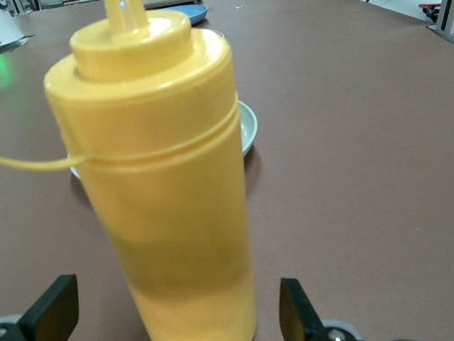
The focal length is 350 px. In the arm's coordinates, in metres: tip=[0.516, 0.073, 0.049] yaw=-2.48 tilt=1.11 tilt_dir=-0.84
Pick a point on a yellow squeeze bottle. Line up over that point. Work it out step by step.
Yellow squeeze bottle: pixel (142, 96)
Spot straight below the gripper: (182, 285)
Gap right in the image ≈ 0.010 m (as if seen from straight overhead; perspective puts the point's pixel left of the landing spot)
Gap up in the image ≈ -0.020 m (as if seen from straight overhead; perspective puts the point's pixel above the landing spot)
Image right, in the arm's axes = (cos(yaw), sin(yaw)) = (cos(-2.48), sin(-2.48)) = (-0.789, -0.614)
Image up, in the arm's axes = (-sin(yaw), cos(yaw)) = (0.614, -0.789)
Move = gap right · image right + gap up · image up = 0.010 · (-0.789, -0.614) + (-0.020) · (0.614, -0.789) = (-0.020, 0.010) m
Goal = tip + move = (0.516, 0.073) + (-0.020, 0.010) = (0.496, 0.083) m
Distance to move = √((-0.020)² + 0.010²) = 0.022 m
Lined up before moving (within 0.02 m)? 0.022 ≥ 0.02, so no
